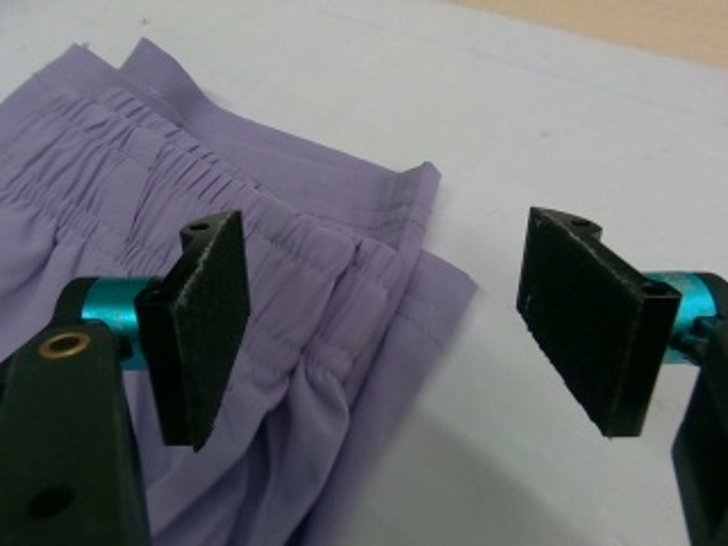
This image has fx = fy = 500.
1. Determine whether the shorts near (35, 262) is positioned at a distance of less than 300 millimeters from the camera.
Yep.
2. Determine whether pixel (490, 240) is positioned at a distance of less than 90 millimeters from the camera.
Nope.
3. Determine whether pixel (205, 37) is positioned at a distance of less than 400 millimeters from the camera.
Yep.
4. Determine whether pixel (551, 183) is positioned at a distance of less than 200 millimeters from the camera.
Yep.
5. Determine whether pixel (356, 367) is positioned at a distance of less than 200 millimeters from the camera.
Yep.
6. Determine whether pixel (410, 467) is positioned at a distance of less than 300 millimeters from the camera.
Yep.
